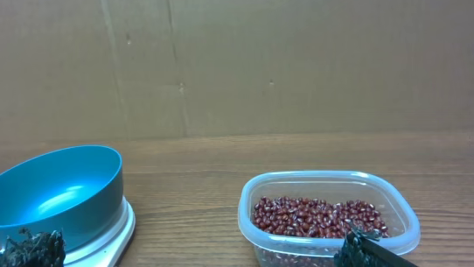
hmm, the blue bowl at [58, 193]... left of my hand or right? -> left
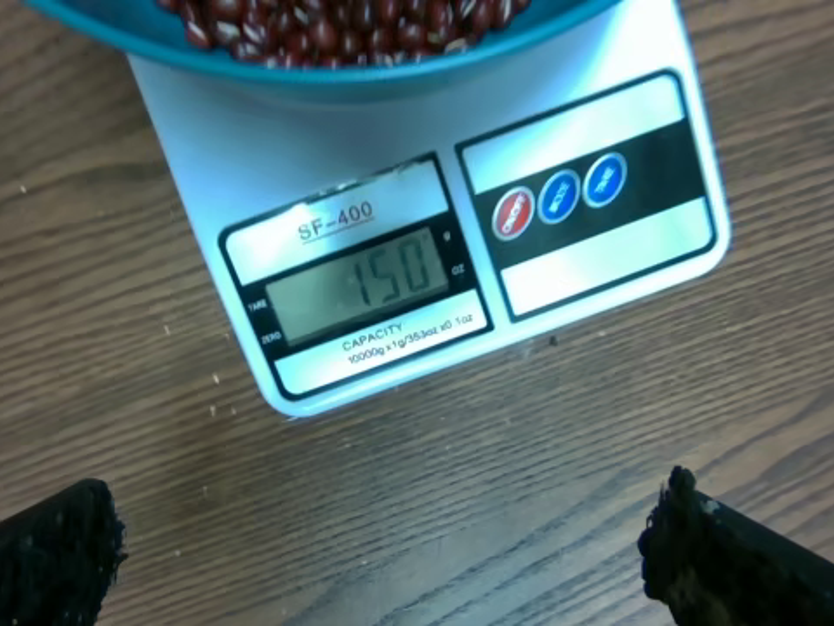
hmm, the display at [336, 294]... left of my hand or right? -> left
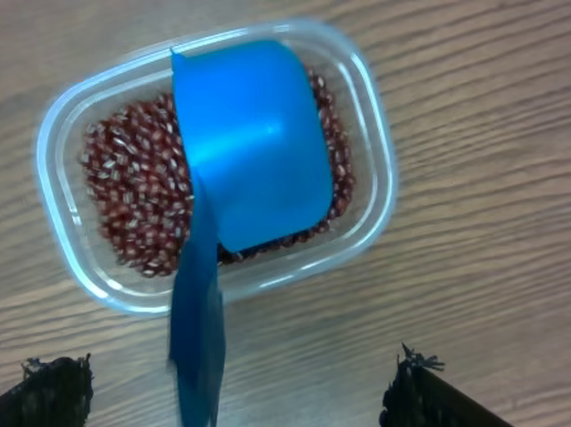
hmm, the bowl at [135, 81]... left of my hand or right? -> left
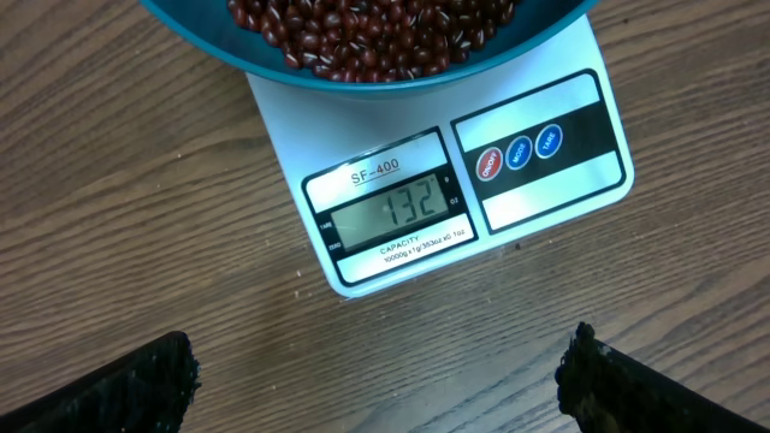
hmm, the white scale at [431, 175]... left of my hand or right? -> right
